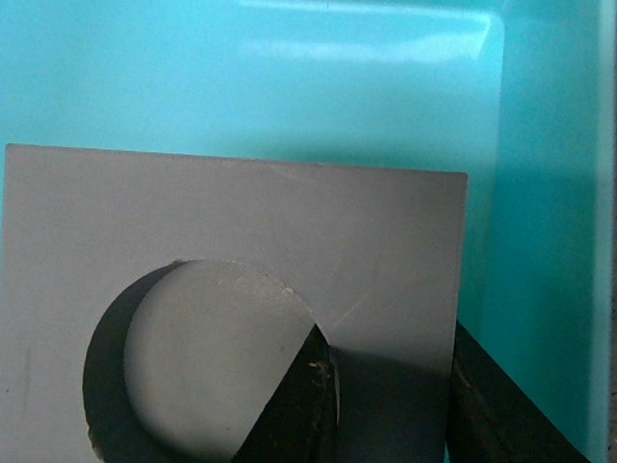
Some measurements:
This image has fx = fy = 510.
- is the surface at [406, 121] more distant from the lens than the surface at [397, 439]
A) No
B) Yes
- B
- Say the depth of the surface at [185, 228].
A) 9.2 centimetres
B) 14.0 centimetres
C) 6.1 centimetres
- A
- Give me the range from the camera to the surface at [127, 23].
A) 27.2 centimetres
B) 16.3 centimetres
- A
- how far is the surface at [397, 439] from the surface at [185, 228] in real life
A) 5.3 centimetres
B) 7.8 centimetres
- A
